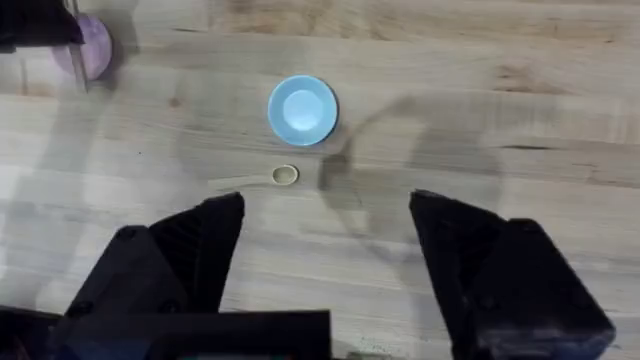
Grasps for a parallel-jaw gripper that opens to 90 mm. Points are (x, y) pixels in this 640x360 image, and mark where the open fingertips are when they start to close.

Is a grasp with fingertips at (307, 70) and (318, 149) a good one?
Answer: Yes

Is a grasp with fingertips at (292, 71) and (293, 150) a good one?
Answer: Yes

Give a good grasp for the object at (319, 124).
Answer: [[293, 149], [314, 72]]

